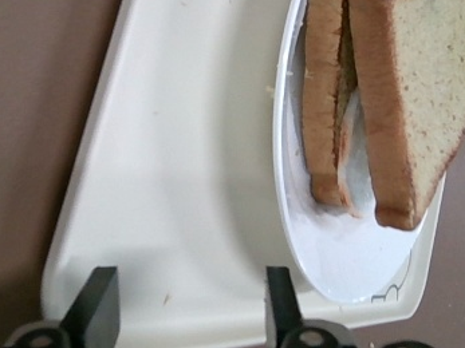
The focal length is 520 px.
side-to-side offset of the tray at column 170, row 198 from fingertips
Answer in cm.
left 1.1cm
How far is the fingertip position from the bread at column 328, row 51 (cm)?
12.5cm
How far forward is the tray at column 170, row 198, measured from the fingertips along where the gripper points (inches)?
1.8in
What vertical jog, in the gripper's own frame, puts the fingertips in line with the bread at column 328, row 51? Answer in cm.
up 7.7cm
